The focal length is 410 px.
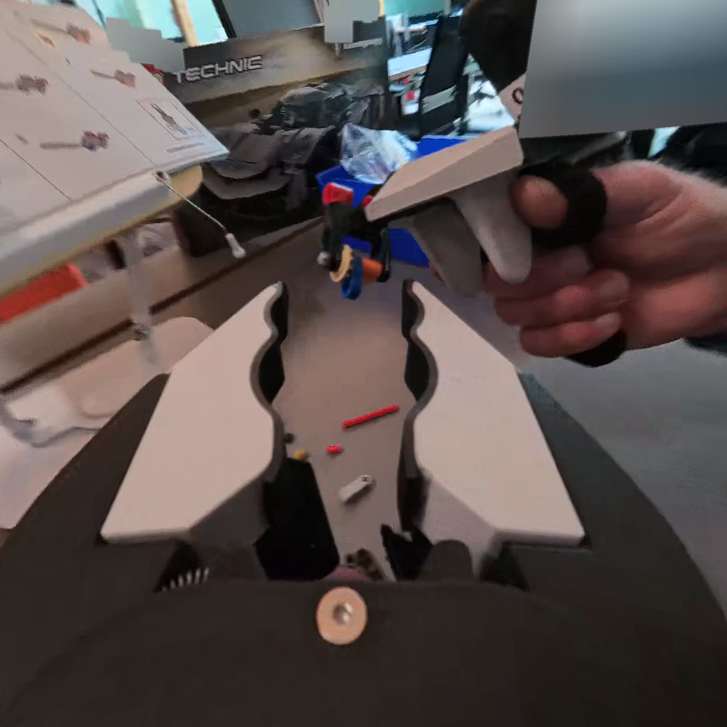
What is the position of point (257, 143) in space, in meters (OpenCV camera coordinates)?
(-0.157, -0.326, 0.568)

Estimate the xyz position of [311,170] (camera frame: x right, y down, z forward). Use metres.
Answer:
(-0.087, -0.315, 0.632)

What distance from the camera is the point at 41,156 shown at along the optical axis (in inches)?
10.70

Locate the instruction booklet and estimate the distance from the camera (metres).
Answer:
[28,114], 0.278 metres

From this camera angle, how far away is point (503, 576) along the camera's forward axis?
65 millimetres

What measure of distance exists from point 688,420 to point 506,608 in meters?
0.33

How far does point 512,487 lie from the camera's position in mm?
71

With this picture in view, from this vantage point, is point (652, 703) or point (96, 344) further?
point (96, 344)

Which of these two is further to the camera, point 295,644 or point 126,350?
point 126,350

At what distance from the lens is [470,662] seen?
4.9cm

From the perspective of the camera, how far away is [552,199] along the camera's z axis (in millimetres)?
156

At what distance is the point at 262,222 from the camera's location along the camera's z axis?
2.093ft

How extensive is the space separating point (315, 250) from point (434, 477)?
0.55 metres

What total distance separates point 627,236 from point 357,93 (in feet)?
1.86

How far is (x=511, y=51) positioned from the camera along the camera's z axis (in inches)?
8.31

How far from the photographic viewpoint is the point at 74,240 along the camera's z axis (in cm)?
26.7

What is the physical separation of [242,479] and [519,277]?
139 mm

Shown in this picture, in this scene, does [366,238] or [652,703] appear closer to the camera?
[652,703]
